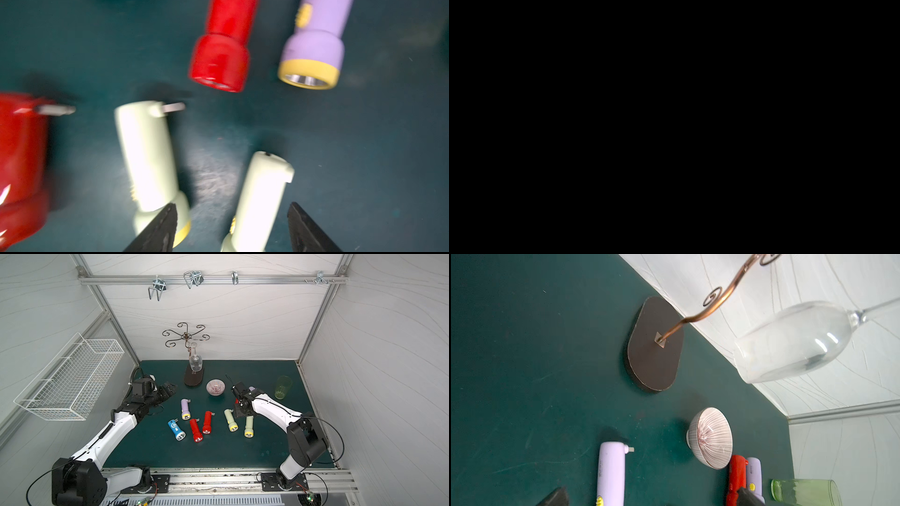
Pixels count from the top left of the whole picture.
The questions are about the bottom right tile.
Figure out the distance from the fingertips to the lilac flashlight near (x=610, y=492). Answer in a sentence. The lilac flashlight near (x=610, y=492) lies roughly 0.149 meters from the fingertips.
